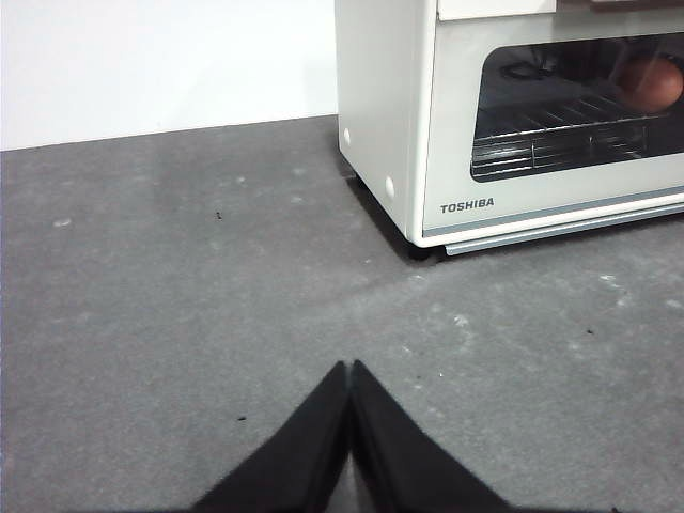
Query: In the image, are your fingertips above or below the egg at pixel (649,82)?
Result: Below
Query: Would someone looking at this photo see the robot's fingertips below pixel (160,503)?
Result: No
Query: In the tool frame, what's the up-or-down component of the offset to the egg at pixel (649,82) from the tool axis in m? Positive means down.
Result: -0.07
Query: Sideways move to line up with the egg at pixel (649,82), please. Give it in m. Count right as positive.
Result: 0.21
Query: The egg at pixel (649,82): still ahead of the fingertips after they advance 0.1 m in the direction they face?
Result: Yes
